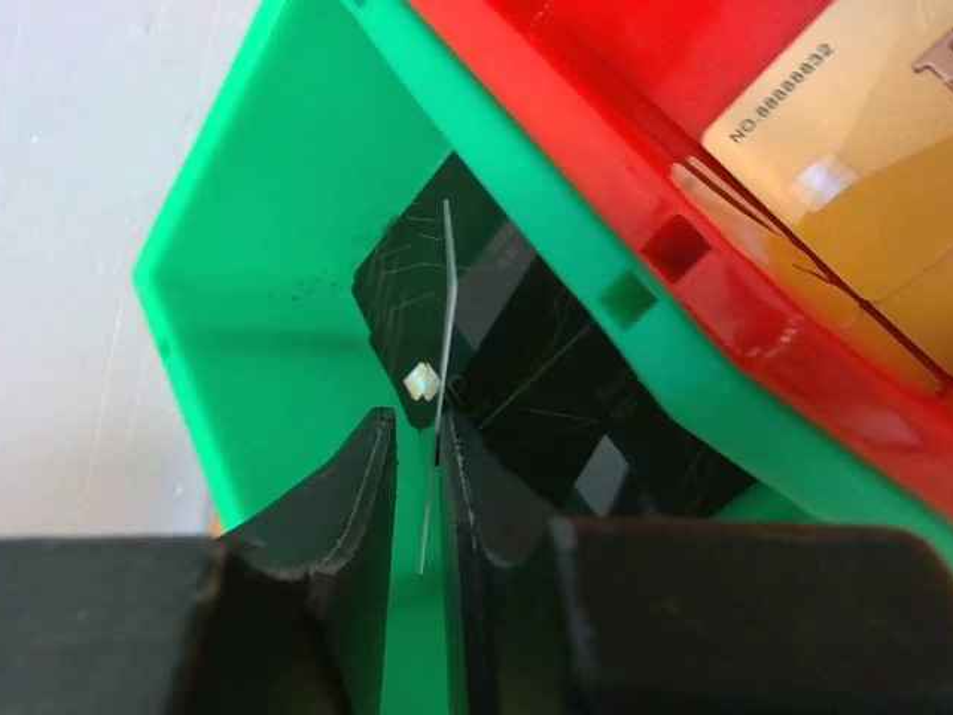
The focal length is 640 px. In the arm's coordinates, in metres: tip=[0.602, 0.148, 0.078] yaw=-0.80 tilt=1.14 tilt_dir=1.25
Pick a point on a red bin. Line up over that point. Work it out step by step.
Red bin: pixel (626, 134)
Going straight down, the gripper lands at: (529, 423)
Error right in the picture: about 0.069 m
Error up in the picture: about 0.046 m
Picture right, in the arm's axes = (cos(yaw), sin(yaw)) = (cos(-0.80), sin(-0.80)) = (0.697, -0.717)
Picture up, in the arm's axes = (-sin(yaw), cos(yaw)) = (0.717, 0.697)
Move = error right * picture right + error up * picture up = 0.069 * (0.697, -0.717) + 0.046 * (0.717, 0.697) = (0.081, -0.017) m
Goal = tip + move = (0.602, 0.148) + (0.081, -0.017) = (0.683, 0.131) m
Distance to move = sqrt(0.081^2 + (-0.017)^2) = 0.083 m
Lined up before moving (within 0.02 m)? 0.083 >= 0.02, so no
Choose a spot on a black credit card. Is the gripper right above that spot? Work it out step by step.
Black credit card: pixel (568, 388)
Going straight down, the gripper lands at: (529, 423)
Error right in the picture: about 0.013 m
Error up in the picture: about 0.010 m
Picture right, in the arm's axes = (cos(yaw), sin(yaw)) = (cos(-0.80), sin(-0.80)) = (0.697, -0.717)
Picture up, in the arm's axes = (-sin(yaw), cos(yaw)) = (0.717, 0.697)
Move = error right * picture right + error up * picture up = 0.013 * (0.697, -0.717) + 0.010 * (0.717, 0.697) = (0.016, -0.002) m
Goal = tip + move = (0.602, 0.148) + (0.016, -0.002) = (0.618, 0.146) m
Distance to move = sqrt(0.016^2 + (-0.002)^2) = 0.016 m
Lined up (within 0.02 m)? 0.016 < 0.02, so yes
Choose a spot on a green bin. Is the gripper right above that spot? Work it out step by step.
Green bin: pixel (270, 298)
Going straight down, the gripper lands at: (529, 423)
Error right in the picture: about -0.079 m
Error up in the picture: about 0.042 m
Picture right, in the arm's axes = (cos(yaw), sin(yaw)) = (cos(-0.80), sin(-0.80)) = (0.697, -0.717)
Picture up, in the arm's axes = (-sin(yaw), cos(yaw)) = (0.717, 0.697)
Move = error right * picture right + error up * picture up = -0.079 * (0.697, -0.717) + 0.042 * (0.717, 0.697) = (-0.025, 0.086) m
Goal = tip + move = (0.602, 0.148) + (-0.025, 0.086) = (0.577, 0.234) m
Distance to move = sqrt((-0.025)^2 + 0.086^2) = 0.090 m
Lined up (within 0.02 m)? 0.090 >= 0.02, so no
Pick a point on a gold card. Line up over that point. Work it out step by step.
Gold card: pixel (895, 195)
Going straight down, the gripper lands at: (529, 423)
Error right in the picture: about 0.089 m
Error up in the picture: about 0.047 m
Picture right, in the arm's axes = (cos(yaw), sin(yaw)) = (cos(-0.80), sin(-0.80)) = (0.697, -0.717)
Picture up, in the arm's axes = (-sin(yaw), cos(yaw)) = (0.717, 0.697)
Move = error right * picture right + error up * picture up = 0.089 * (0.697, -0.717) + 0.047 * (0.717, 0.697) = (0.096, -0.031) m
Goal = tip + move = (0.602, 0.148) + (0.096, -0.031) = (0.698, 0.117) m
Distance to move = sqrt(0.096^2 + (-0.031)^2) = 0.101 m
Lined up before moving (within 0.02 m)? 0.101 >= 0.02, so no
